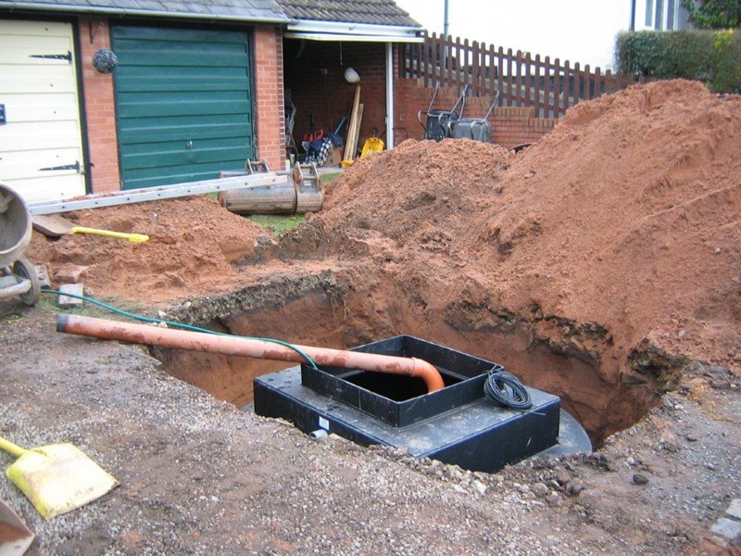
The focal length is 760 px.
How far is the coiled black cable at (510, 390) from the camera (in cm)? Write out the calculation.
Endpoints: (487, 375), (531, 407)
Actual size ≈ 34.4 cm
Apparent size = sqrt((531 - 487)^2 + (407 - 375)^2) = 54 px
Distance = focal length * actual size / apparent size = 760 * 34.4 / 54 = 484.1 cm
